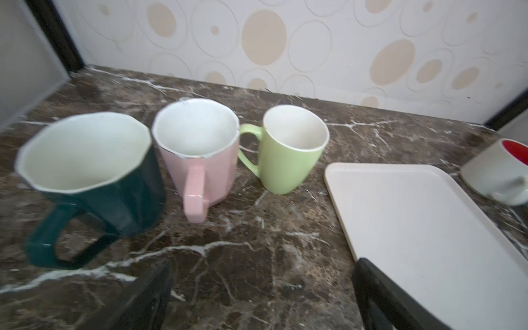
In this picture, how far from the camera is the dark green mug @ (x=94, y=171)? Give it in meters.
=> about 0.189 meters
Quick one: is the pink mug @ (x=200, y=159) under 0.032 meters wide? Write 1 for yes and 0 for no.
=> 0
Of the pink mug @ (x=200, y=159) and the light green mug @ (x=288, y=154), which sits deeper in the scene?
=> the light green mug
